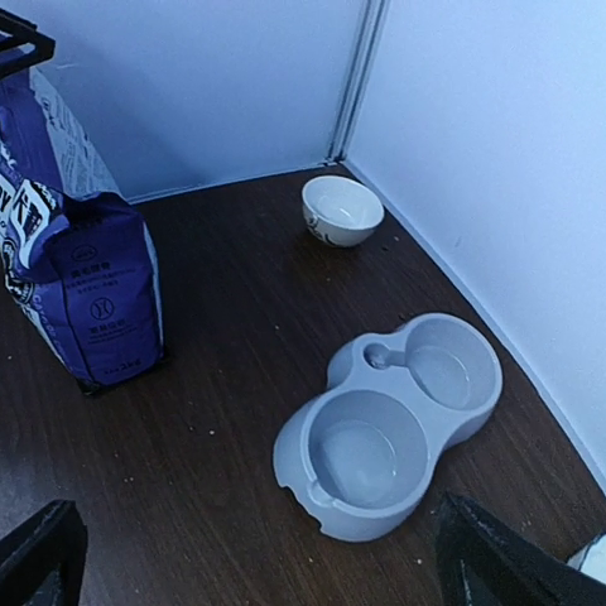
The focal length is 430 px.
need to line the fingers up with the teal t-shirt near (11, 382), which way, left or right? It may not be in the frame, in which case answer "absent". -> absent
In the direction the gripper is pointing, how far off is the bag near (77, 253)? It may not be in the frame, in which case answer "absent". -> 9.0 inches
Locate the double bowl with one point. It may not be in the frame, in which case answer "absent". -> (393, 423)
